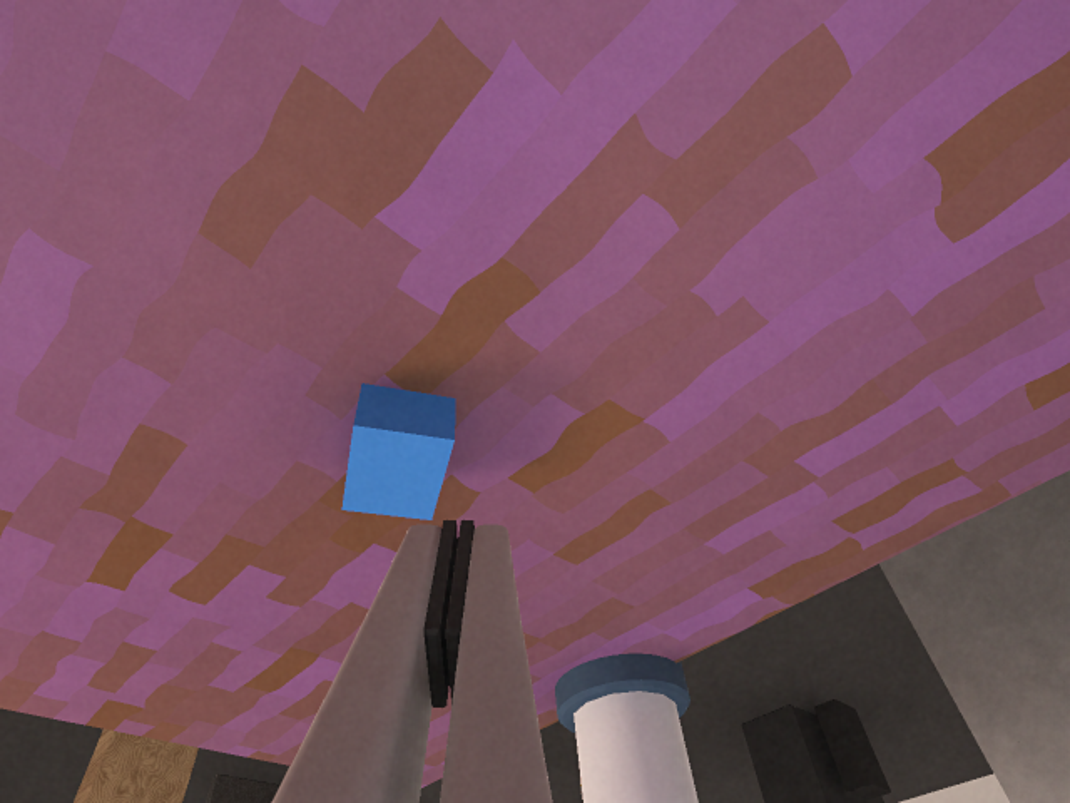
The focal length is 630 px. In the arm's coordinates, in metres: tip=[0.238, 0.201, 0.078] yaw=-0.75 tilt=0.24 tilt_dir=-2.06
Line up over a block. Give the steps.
Block: pixel (398, 452)
Going straight down, the gripper lands at: (467, 193)
Offset right in the picture ≈ -0.031 m
Offset up in the picture ≈ -0.090 m
Picture right, in the arm's axes = (cos(yaw), sin(yaw)) = (cos(-0.75), sin(-0.75)) = (0.732, -0.682)
Picture up, in the arm's axes = (-sin(yaw), cos(yaw)) = (0.682, 0.732)
Move = offset right · picture right + offset up · picture up = -0.031 · (0.732, -0.682) + (-0.090) · (0.682, 0.732) = (-0.084, -0.045) m
Goal = tip + move = (0.238, 0.201) + (-0.084, -0.045) = (0.154, 0.156) m
Distance to move = √((-0.084)² + (-0.045)²) = 0.095 m
Lined up already (within 0.02 m)? 0.095 ≥ 0.02, so no
